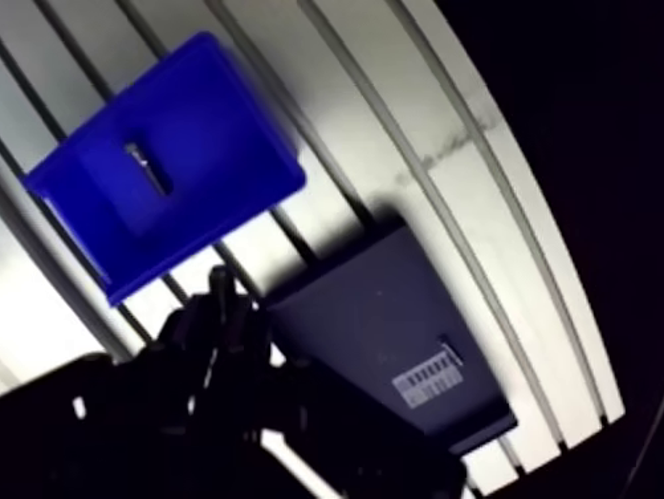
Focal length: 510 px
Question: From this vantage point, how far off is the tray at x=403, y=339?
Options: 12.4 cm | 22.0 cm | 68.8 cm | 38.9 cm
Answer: 38.9 cm

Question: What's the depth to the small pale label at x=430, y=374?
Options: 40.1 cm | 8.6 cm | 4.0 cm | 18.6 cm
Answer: 40.1 cm

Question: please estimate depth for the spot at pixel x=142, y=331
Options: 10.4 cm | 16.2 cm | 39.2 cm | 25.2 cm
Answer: 39.2 cm

